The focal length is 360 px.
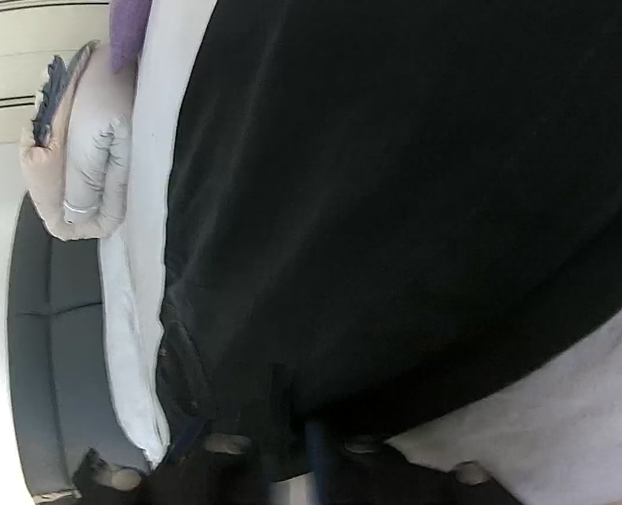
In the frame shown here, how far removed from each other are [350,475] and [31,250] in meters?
1.957

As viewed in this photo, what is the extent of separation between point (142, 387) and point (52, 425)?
1.774 ft

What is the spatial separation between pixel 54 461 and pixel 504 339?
5.089ft

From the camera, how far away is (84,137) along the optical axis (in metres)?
0.865

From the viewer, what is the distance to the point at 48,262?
1.432 metres

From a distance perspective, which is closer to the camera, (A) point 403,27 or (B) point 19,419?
(A) point 403,27

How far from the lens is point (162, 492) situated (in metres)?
0.057

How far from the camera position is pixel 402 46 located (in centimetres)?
8.9

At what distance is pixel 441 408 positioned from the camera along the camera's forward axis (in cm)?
10.2

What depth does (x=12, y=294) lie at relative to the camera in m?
1.285

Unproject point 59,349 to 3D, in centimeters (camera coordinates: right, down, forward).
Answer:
(-106.6, 39.7, 123.8)

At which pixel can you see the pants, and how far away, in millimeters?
(435, 137), 87 millimeters

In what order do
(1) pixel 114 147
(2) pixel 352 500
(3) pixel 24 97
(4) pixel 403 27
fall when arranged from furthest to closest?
1. (3) pixel 24 97
2. (1) pixel 114 147
3. (4) pixel 403 27
4. (2) pixel 352 500

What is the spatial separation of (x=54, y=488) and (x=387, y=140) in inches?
61.65

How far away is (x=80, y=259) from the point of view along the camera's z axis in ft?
4.912

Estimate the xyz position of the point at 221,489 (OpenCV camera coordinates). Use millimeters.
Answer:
(-18, 50, 64)

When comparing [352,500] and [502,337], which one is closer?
[352,500]

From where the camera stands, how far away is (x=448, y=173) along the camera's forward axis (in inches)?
3.42
